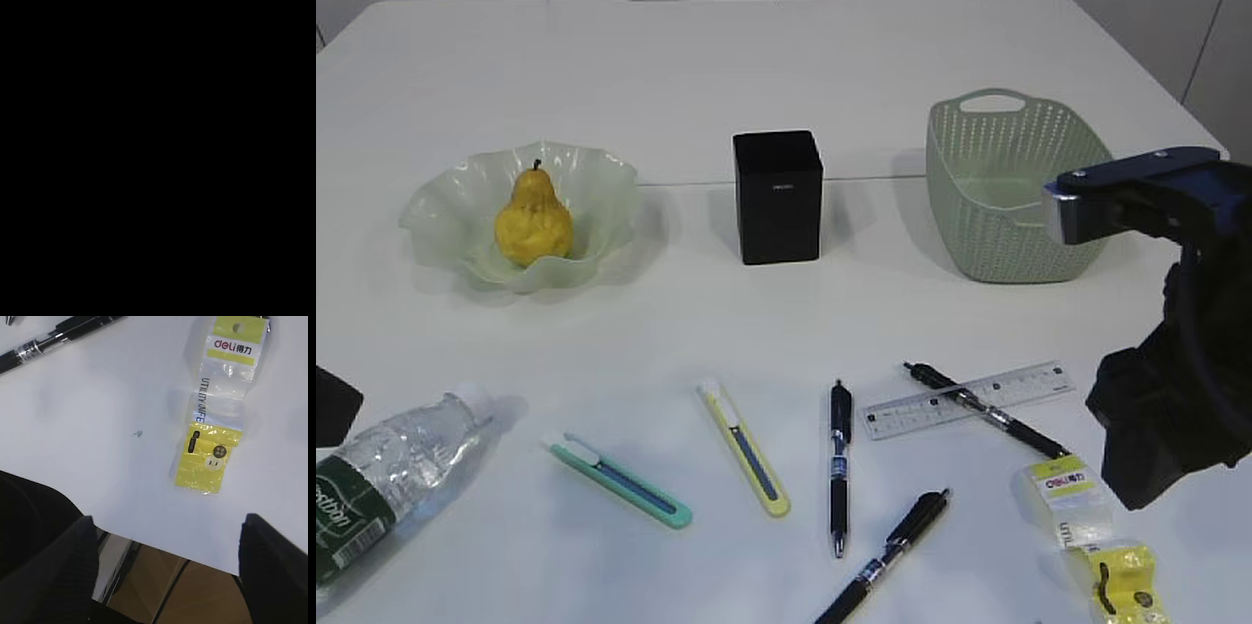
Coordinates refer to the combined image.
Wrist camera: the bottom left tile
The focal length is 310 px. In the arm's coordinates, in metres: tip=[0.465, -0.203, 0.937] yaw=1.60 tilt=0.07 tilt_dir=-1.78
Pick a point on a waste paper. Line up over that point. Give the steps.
Waste paper: pixel (215, 438)
Spot straight below the gripper: (175, 418)
Error right in the picture: about 0.030 m
Error up in the picture: about -0.008 m
Picture right, in the arm's axes = (cos(yaw), sin(yaw)) = (cos(1.60), sin(1.60)) = (-0.029, 1.000)
Picture up, in the arm's axes = (-sin(yaw), cos(yaw)) = (-1.000, -0.029)
Move = error right * picture right + error up * picture up = 0.030 * (-0.029, 1.000) + (-0.008) * (-1.000, -0.029) = (0.007, 0.030) m
Target = tip + move = (0.465, -0.203) + (0.007, 0.030) = (0.472, -0.173) m
Distance to move = sqrt(0.007^2 + 0.030^2) = 0.031 m
Lined up before moving (within 0.02 m)? 0.031 >= 0.02, so no
